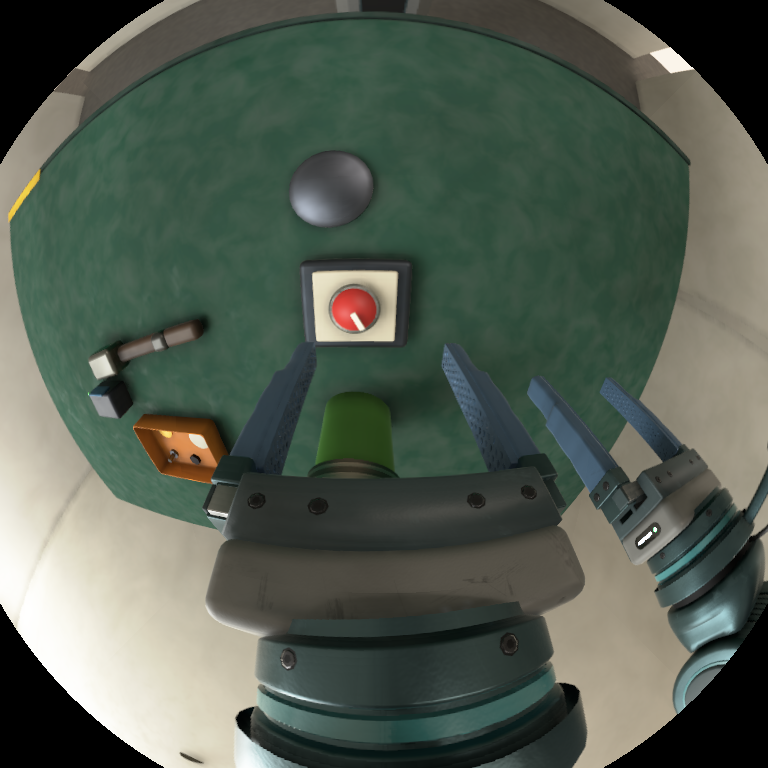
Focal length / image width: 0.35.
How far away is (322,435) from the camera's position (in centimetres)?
32.6

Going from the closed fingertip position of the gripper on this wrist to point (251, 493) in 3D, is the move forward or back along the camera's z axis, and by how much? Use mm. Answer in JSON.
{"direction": "back", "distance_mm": 112}

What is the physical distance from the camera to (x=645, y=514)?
0.074m

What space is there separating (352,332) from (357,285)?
0.179ft

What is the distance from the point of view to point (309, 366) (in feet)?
0.475

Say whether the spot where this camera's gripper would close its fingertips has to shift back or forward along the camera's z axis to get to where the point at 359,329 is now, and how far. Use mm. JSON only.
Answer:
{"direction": "forward", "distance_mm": 109}

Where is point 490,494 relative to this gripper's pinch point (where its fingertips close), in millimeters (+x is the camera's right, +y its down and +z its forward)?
(29, 46, -109)

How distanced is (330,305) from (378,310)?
0.174 ft

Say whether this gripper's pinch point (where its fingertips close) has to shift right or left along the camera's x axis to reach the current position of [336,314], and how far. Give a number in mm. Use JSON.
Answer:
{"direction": "left", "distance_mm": 49}

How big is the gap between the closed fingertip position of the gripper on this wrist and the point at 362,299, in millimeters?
125

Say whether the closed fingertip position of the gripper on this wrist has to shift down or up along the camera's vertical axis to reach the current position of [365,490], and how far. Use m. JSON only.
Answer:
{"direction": "down", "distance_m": 0.044}

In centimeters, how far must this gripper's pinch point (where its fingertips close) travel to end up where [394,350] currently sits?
18.9

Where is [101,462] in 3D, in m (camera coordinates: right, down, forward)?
(-0.931, 0.259, 0.492)

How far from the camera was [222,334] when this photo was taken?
32.5 centimetres

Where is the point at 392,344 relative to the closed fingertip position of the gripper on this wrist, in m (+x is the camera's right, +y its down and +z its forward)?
(0.013, -0.029, 0.158)

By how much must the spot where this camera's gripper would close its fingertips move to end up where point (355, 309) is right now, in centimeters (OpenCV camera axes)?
(-2.7, -5.8, 10.2)

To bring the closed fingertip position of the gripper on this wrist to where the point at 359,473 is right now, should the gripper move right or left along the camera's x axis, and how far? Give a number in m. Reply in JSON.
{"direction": "left", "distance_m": 0.022}

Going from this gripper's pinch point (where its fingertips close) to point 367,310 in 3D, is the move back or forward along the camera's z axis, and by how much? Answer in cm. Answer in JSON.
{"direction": "forward", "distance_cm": 10.7}

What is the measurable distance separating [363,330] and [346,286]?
2.12 inches

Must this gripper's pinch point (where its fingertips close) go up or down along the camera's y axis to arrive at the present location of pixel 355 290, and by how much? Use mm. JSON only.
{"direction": "up", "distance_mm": 80}
